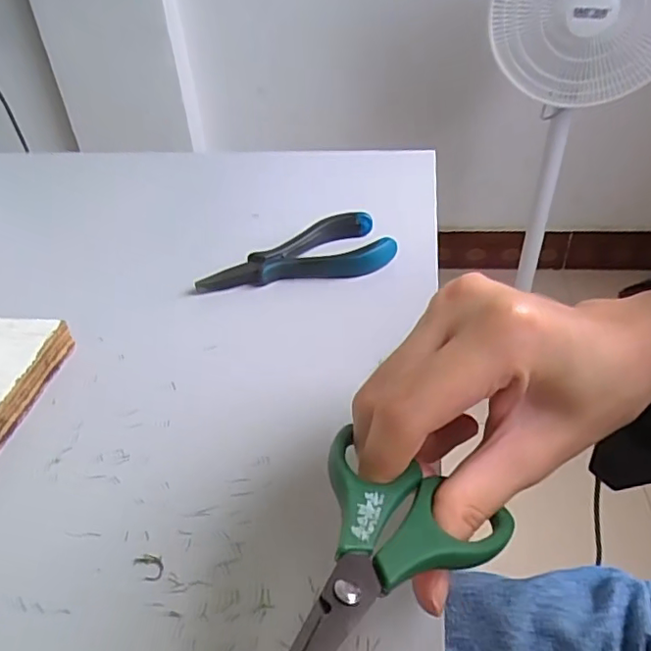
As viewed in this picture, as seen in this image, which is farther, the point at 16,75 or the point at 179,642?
the point at 16,75

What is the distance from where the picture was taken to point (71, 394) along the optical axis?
0.29 m

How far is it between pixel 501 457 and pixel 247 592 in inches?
4.06

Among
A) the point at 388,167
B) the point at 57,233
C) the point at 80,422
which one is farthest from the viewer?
the point at 57,233

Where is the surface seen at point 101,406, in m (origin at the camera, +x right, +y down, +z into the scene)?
(-0.110, 0.040, 0.281)

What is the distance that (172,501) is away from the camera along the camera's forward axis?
236 mm

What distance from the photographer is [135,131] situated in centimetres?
155.9

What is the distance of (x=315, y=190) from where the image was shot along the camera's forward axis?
0.56m

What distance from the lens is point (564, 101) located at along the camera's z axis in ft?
3.60

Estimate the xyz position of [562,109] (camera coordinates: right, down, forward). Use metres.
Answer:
(0.463, -0.423, 1.120)

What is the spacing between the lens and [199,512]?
23.3 cm

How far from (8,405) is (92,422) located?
3.8cm

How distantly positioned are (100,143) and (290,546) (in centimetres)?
161.5

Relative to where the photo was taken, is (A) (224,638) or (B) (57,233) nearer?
(A) (224,638)

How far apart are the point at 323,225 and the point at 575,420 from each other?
235 millimetres

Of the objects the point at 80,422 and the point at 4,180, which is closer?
the point at 80,422

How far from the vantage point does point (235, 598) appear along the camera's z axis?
20.5 centimetres

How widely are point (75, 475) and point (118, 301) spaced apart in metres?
0.44

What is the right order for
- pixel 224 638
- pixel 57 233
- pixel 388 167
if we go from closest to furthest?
pixel 224 638, pixel 388 167, pixel 57 233

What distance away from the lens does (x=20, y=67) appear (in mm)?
1250

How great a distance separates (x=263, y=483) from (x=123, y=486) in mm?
60

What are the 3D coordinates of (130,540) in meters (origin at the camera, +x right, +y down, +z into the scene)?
(-0.076, 0.084, 0.224)

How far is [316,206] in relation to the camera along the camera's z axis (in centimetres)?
58.3
